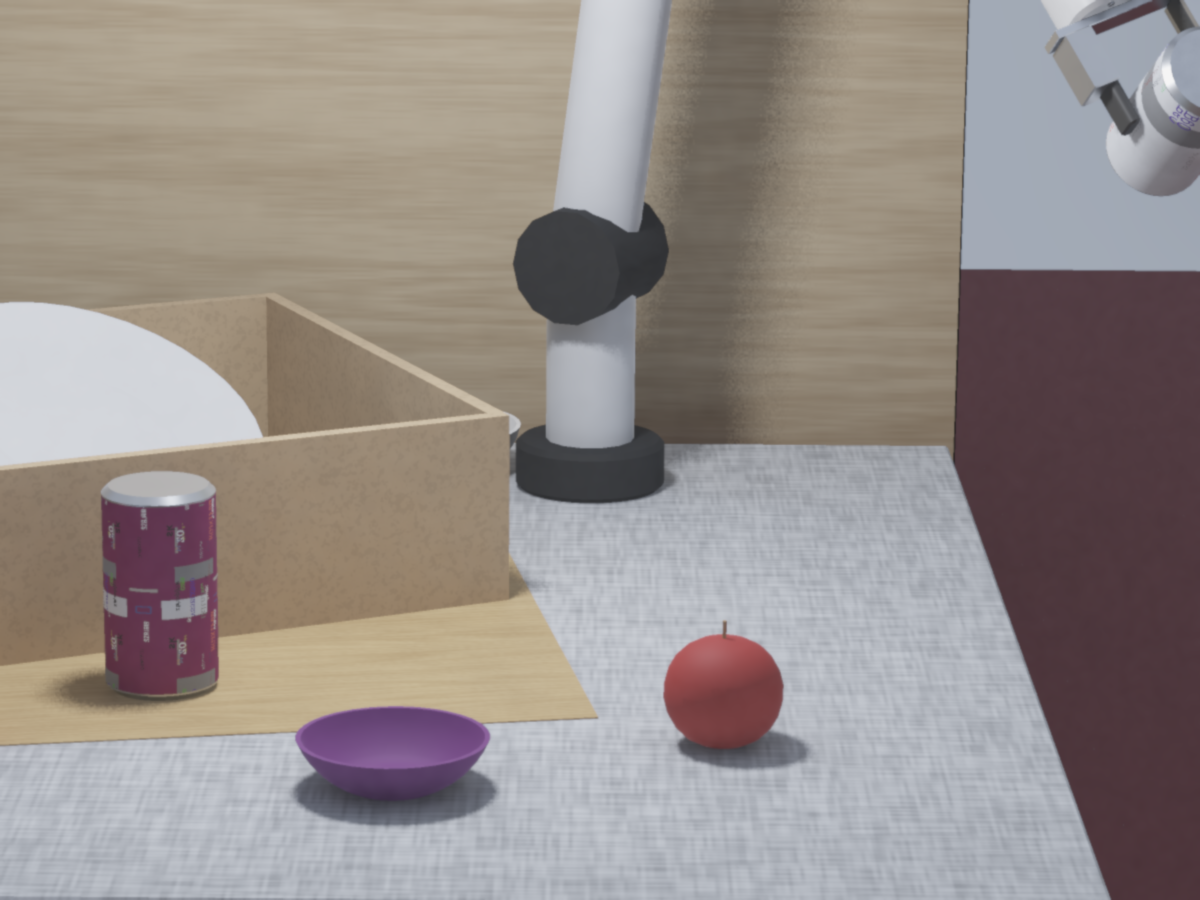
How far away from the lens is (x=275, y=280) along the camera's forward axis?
2865 millimetres

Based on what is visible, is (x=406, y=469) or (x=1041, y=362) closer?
(x=406, y=469)

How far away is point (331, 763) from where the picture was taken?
6.721 ft

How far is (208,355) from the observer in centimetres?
273.1

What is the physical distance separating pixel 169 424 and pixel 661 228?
0.388 m

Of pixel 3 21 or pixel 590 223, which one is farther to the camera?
pixel 3 21

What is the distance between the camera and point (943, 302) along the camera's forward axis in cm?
287.0

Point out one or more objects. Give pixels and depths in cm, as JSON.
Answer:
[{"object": "can", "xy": [160, 585], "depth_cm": 221.1}]

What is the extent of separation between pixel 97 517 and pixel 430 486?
21.6cm

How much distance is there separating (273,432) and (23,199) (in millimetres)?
275

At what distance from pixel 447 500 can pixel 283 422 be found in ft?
1.188

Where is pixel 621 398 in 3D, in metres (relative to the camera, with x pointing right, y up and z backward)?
(0.015, 0.036, -2.676)

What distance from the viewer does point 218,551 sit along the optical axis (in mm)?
2340

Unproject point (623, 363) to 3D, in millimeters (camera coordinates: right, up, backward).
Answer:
(16, 60, -2672)

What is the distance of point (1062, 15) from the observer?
2.486 meters

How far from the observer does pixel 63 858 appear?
198.3 cm

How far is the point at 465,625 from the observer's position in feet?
7.815

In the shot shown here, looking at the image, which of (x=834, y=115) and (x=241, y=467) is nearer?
(x=241, y=467)
